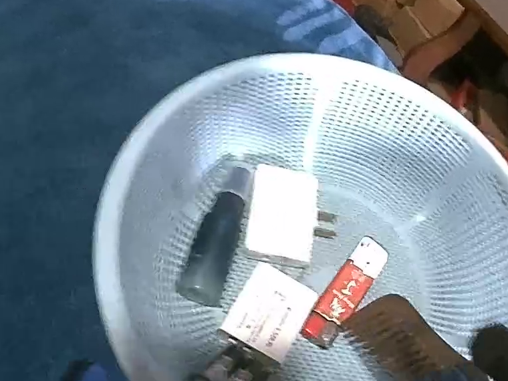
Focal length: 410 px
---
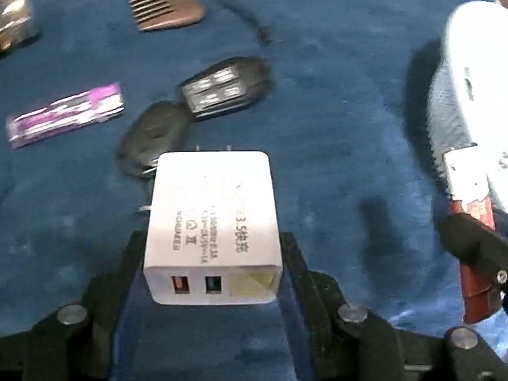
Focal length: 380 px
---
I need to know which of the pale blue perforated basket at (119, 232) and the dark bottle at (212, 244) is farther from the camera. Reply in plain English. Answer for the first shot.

The farther one is the dark bottle.

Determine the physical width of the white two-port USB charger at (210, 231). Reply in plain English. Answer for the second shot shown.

Best guess: 0.039 meters.

